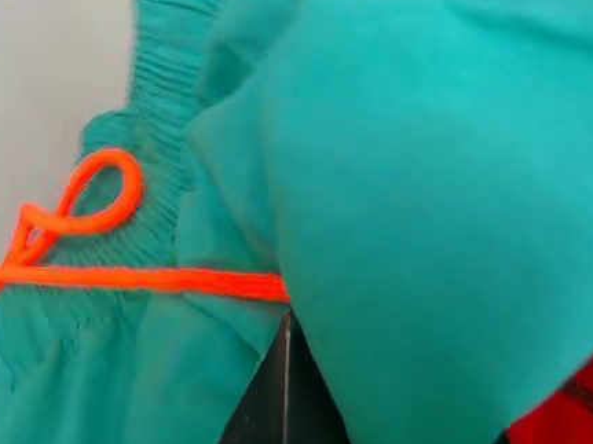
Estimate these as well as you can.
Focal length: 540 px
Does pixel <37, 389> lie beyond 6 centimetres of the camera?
yes
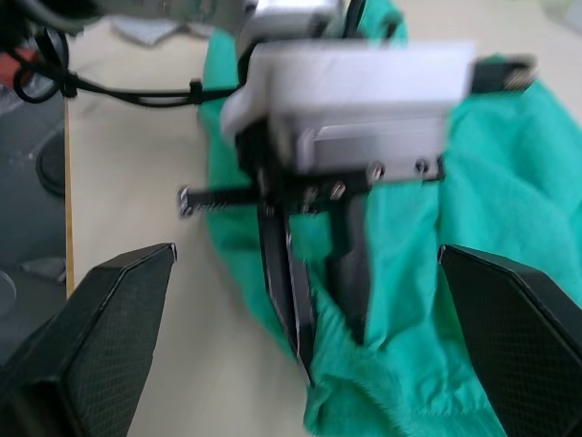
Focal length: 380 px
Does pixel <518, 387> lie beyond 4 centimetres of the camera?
yes
